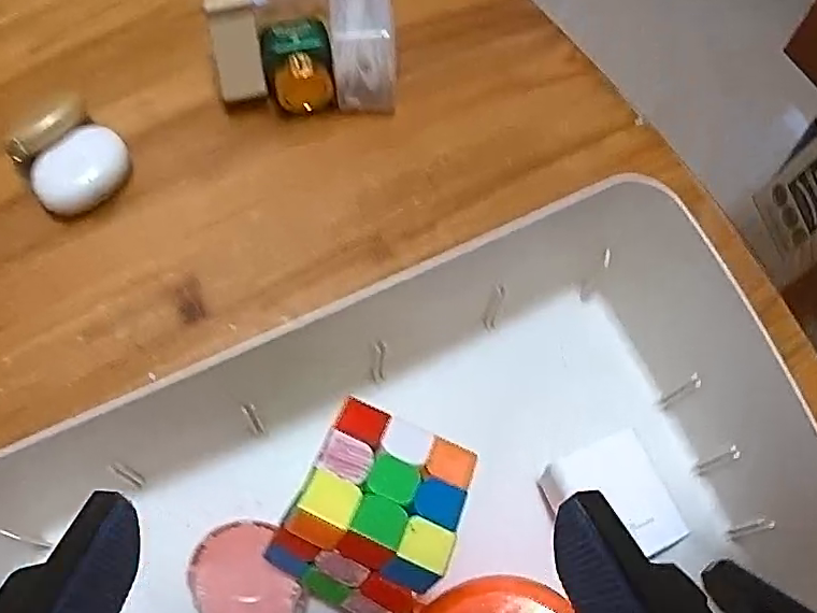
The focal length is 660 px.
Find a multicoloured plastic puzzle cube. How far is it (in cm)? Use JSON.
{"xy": [371, 528], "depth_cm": 20.4}
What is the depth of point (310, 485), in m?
0.209
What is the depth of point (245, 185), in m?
0.331
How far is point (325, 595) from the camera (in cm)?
23.7
